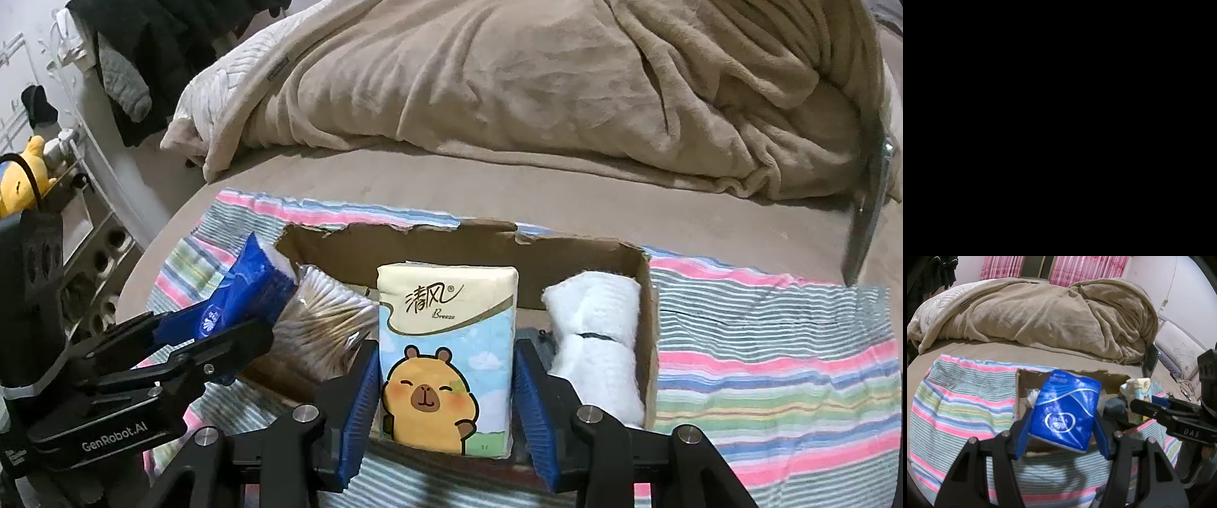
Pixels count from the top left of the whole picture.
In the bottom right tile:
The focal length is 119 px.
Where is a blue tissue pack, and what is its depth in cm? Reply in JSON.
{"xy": [1066, 415], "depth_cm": 10.0}
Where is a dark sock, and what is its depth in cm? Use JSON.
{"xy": [1114, 407], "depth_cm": 20.1}
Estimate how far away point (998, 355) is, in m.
0.326
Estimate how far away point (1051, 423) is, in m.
0.096
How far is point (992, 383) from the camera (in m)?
0.230
